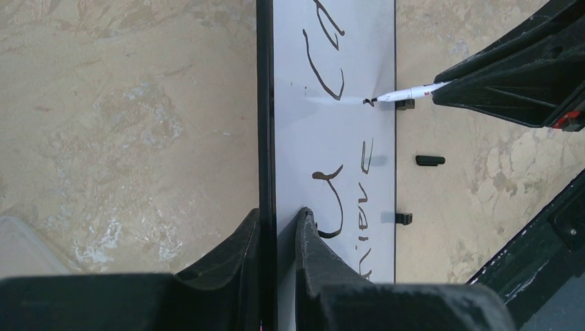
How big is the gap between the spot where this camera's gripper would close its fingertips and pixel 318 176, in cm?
3.1

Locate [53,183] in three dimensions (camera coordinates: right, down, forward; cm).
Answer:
(-26.3, 1.7, 31.6)

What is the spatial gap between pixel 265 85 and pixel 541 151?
1.704 ft

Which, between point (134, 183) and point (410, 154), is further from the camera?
point (410, 154)

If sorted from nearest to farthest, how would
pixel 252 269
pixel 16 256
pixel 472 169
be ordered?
pixel 252 269 < pixel 16 256 < pixel 472 169

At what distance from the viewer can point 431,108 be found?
41.3 cm

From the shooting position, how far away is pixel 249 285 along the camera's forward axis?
3.37 inches

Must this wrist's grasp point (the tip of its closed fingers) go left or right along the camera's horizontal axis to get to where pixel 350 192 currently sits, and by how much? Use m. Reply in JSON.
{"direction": "right", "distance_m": 0.046}

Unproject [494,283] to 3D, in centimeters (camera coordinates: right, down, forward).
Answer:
(29.9, 17.3, 44.3)

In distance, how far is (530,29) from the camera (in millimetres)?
198

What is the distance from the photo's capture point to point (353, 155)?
22.0 centimetres

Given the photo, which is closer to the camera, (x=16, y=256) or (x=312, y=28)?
(x=312, y=28)

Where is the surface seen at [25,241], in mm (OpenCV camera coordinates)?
(-290, 78, 312)

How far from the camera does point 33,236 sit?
0.314 m

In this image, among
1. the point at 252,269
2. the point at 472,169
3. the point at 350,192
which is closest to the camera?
the point at 252,269

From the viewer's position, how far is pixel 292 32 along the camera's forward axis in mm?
135

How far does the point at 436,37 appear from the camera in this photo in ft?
1.351

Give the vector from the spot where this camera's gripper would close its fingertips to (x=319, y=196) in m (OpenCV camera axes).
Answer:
(0.020, -0.008, 0.015)

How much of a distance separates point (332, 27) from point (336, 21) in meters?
0.010

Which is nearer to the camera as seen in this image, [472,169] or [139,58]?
[139,58]

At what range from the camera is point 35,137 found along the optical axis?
0.312m

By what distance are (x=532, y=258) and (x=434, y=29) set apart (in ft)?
1.235

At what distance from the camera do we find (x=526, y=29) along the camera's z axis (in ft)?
0.658

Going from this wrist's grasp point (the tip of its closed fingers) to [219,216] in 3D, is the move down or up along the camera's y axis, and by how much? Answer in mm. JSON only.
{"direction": "down", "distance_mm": 33}

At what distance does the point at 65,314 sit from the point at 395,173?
0.390 m

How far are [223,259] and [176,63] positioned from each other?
31.7 cm

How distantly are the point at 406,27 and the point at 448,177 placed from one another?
0.714ft
